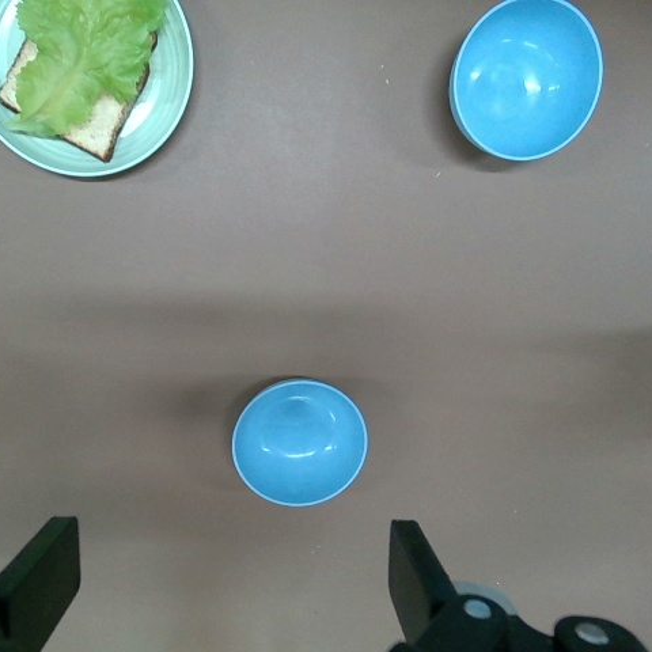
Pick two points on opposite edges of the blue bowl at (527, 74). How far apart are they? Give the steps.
Real size ≈ 12.9 cm
Opposite edges: (451, 80), (602, 80)
Size in pixels = 602 - 451 = 151 px
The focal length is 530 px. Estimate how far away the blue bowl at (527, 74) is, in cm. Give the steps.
Distance = focal length * real size / size in pixels = 530 * 12.9 / 151 = 45.3 cm
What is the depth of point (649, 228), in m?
0.538
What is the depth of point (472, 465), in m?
0.594
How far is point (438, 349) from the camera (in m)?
0.557
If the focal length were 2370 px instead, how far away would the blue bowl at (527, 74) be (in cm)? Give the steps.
Distance = focal length * real size / size in pixels = 2370 * 12.9 / 151 = 202.5 cm
